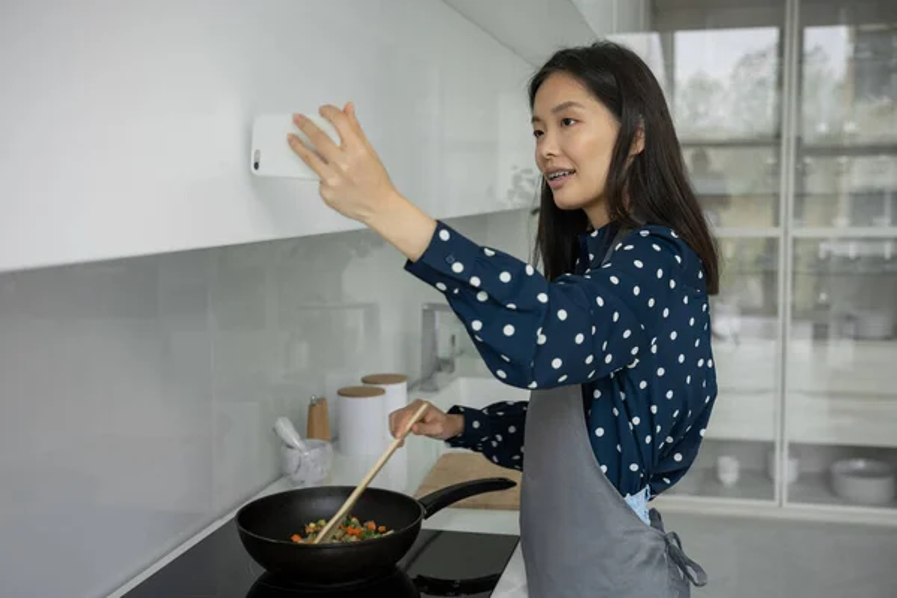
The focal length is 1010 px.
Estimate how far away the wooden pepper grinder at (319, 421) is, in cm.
191.3
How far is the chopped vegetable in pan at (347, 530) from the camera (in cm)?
138.2
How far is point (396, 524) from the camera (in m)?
1.388
